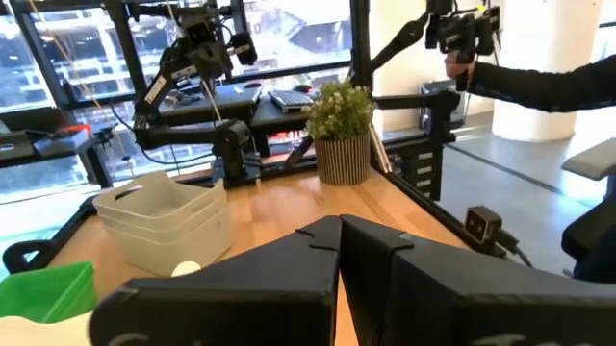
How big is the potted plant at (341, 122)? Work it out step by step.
Physical size ≈ 26.4 cm
Endpoints: (341, 83), (341, 185)
Size in the image = 185 - 83 = 102 px
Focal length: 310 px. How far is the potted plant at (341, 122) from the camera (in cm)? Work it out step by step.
Distance = focal length · physical size / size in the image = 310 · 26.4 / 102 = 80.2 cm
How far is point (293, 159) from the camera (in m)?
0.949
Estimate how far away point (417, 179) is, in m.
1.154
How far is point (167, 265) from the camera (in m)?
0.538
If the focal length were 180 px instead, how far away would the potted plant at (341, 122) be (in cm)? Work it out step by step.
Distance = focal length · physical size / size in the image = 180 · 26.4 / 102 = 46.6 cm
